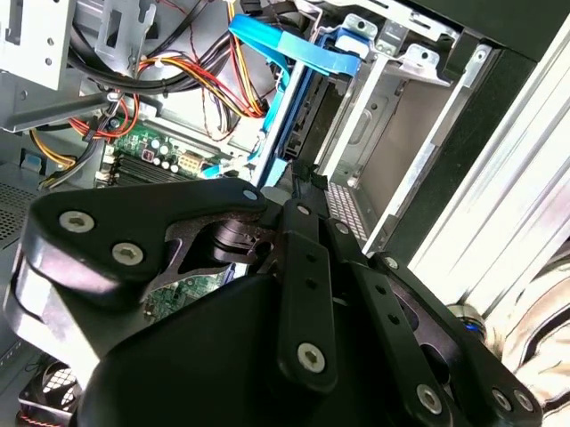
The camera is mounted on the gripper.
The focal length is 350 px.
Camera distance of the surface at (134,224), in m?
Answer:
0.078
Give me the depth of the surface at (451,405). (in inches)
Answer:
2.8
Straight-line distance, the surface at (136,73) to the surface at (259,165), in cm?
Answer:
14.6
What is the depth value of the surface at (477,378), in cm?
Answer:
8.6
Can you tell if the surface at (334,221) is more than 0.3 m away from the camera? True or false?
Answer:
False
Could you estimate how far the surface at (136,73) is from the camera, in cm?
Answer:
28.0
